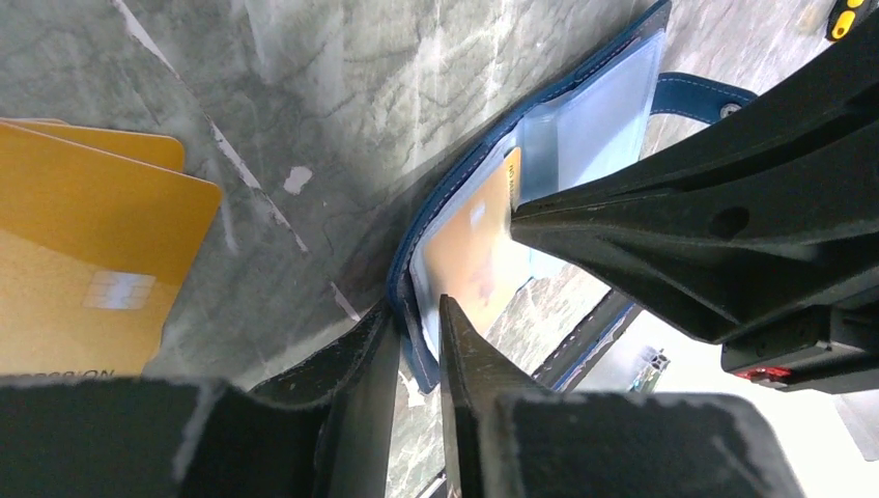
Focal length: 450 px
[request] Test item: indicate whether the gold card at pixel [105, 217] is located left or right of the gripper.
[reply] To center on the gold card at pixel [105, 217], the arm must translate left.
[request] Test item: indicate whether the wallet at pixel [569, 134] is located left or right of the gripper.
[reply] To center on the wallet at pixel [569, 134], the arm must translate right.
[request] How far forward, along the gripper's axis, is the wallet at pixel [569, 134] from the tips of the jaws, in cm?
[reply] The forward distance from the fingertips along the gripper's pointing direction to the wallet at pixel [569, 134] is 5.2 cm.
